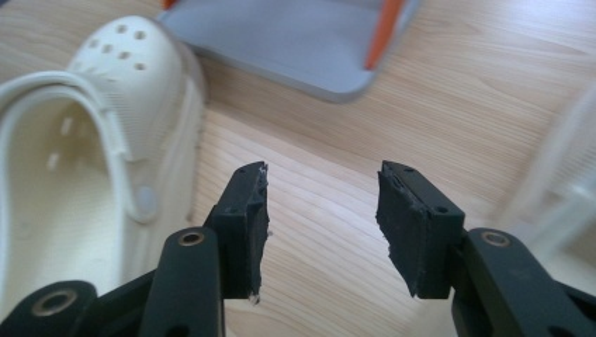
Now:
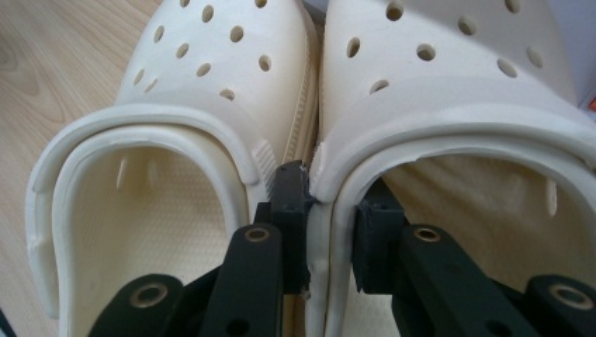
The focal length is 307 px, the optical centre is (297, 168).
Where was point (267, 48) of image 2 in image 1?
[142, 59]
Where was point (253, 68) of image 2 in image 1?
[131, 69]
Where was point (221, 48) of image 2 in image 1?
[112, 63]
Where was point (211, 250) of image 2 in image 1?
[129, 213]
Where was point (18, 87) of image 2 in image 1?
out of view
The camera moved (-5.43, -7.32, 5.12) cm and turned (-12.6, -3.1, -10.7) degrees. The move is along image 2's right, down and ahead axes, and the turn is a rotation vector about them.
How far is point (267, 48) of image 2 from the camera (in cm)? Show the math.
Same point in image 1: (142, 59)
Lens distortion: small
Without the rotation = (142, 59) rotated by (12.6, 3.1, 10.7) degrees = (176, -50)
Disparity in y = -50 - 48 = -98 px
Pixels from centre = -50 - 168 = -218 px
Depth = (focal length * move down - pixels from centre * move ahead) / disparity = (307 * (-7.32) - (-218) * 5.12) / (-98) = (-2247.24 - (-1116.16)) / (-98) = -1131.08 / (-98) = 11.5 cm
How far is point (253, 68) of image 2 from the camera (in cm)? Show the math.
Same point in image 1: (131, 69)
Lens distortion: small
Without the rotation = (131, 69) rotated by (12.6, 3.1, 10.7) degrees = (164, -40)
Disparity in y = -40 - 68 = -108 px
Pixels from centre = -40 - 168 = -208 px
Depth = (focal length * move down - pixels from centre * move ahead) / disparity = (307 * (-7.32) - (-208) * 5.12) / (-108) = (-2247.24 - (-1064.96)) / (-108) = -1182.28 / (-108) = 10.9 cm
